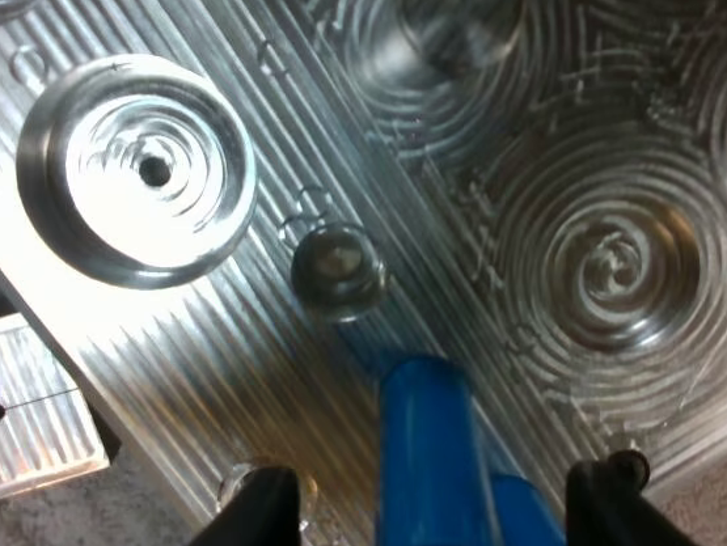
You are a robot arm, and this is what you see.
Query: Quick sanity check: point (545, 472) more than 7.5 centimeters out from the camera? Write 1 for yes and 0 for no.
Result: 1
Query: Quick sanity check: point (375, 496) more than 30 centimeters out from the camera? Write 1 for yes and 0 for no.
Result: 0
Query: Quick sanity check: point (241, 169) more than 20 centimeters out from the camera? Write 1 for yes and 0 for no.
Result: 0
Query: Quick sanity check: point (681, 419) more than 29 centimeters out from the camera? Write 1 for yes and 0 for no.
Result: 0
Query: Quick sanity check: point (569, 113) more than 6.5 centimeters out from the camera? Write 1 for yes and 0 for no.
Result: 1
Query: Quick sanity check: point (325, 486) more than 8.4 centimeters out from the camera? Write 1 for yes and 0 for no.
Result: 1
